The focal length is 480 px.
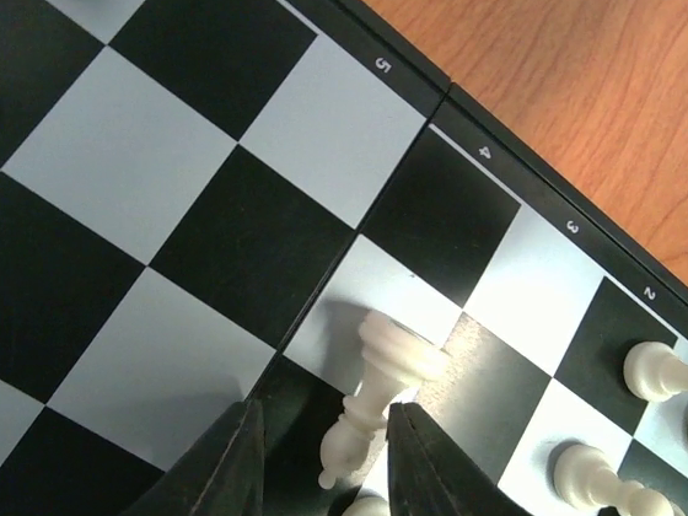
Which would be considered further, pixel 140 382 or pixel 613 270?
pixel 613 270

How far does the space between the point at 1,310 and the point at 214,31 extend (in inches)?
2.73

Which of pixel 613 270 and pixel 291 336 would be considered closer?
pixel 291 336

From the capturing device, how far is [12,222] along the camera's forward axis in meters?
0.09

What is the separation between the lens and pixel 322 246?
10.6cm

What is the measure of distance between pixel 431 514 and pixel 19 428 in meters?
0.07

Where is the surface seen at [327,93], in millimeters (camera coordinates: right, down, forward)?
(-4, -37, 108)

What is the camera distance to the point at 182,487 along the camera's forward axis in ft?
0.20

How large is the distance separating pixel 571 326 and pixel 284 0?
0.11m

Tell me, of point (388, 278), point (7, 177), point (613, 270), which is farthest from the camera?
point (613, 270)

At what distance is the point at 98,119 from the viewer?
92mm

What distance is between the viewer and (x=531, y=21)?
0.483 feet

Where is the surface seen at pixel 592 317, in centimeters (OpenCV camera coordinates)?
(6.6, 1.6, 12.9)

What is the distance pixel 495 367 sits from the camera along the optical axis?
11.9 cm

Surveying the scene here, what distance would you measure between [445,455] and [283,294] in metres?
0.05

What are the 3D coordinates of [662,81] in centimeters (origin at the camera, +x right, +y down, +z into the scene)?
(10.6, -5.9, 16.4)

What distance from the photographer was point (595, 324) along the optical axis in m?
0.13

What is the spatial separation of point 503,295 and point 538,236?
19 millimetres

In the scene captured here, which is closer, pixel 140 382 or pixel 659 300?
pixel 140 382

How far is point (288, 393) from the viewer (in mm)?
102

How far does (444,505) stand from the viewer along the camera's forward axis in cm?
6.1

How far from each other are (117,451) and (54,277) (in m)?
0.04

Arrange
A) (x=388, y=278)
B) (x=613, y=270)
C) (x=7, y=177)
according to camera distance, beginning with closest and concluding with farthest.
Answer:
(x=7, y=177) < (x=388, y=278) < (x=613, y=270)
